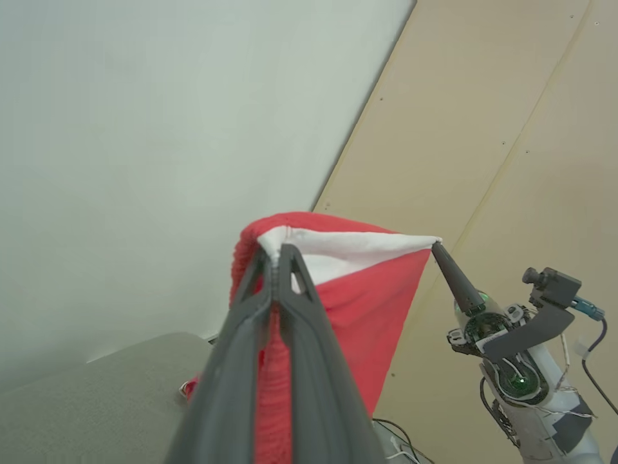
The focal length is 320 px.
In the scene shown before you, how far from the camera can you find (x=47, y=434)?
1.148 feet

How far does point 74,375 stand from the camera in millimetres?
447

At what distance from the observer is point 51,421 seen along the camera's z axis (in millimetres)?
366

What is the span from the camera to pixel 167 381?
1.760 ft

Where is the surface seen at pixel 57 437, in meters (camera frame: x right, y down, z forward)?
(-0.314, 0.262, 0.352)

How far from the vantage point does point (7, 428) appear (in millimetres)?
327

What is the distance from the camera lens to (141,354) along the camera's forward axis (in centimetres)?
56.3

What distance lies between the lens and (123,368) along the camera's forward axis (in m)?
0.510

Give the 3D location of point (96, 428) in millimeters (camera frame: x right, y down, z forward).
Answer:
(-288, 270, 391)

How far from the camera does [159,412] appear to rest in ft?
1.551

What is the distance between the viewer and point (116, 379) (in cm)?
48.2

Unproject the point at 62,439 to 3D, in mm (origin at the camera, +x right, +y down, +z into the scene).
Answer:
(-310, 265, 356)
